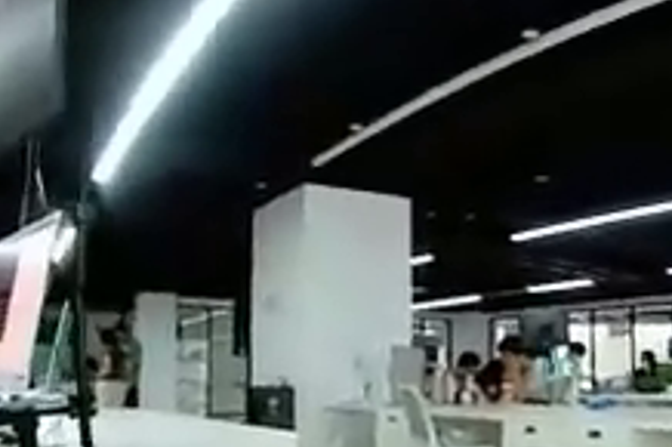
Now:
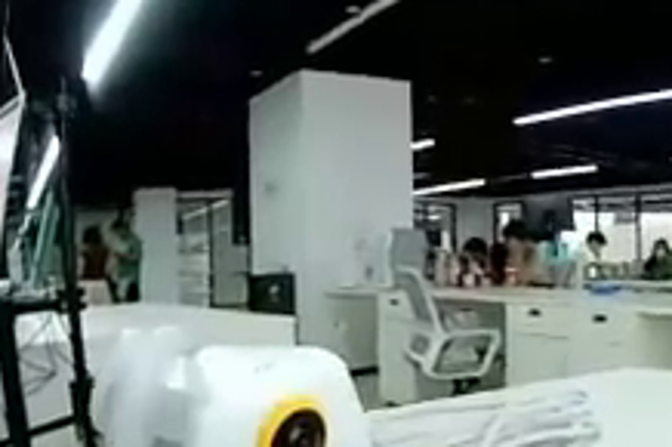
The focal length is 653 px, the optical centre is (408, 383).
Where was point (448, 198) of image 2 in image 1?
[445, 313]
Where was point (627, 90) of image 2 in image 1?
[622, 205]
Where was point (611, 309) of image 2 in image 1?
[606, 424]
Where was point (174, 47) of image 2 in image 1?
[182, 156]
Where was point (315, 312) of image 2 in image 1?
[313, 427]
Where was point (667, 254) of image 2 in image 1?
[657, 365]
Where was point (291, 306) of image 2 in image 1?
[290, 420]
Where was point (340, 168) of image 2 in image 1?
[341, 283]
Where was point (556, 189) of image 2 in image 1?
[552, 303]
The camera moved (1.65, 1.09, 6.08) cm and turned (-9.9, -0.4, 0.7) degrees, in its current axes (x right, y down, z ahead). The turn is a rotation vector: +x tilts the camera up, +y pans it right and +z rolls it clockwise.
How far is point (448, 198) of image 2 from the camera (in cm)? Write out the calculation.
Match in image 1: (445, 313)
Lens distortion: small
Without the rotation = (445, 313) rotated by (9.9, 0.4, -0.7) degrees = (449, 195)
Parallax in y = 195 - 198 = -3 px, too small to triangulate
Estimated depth ≈ 537.8 cm
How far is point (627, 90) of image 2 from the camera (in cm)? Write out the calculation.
Match in image 1: (622, 205)
Lens distortion: too large to triangulate
Estimated depth ≈ 451.1 cm
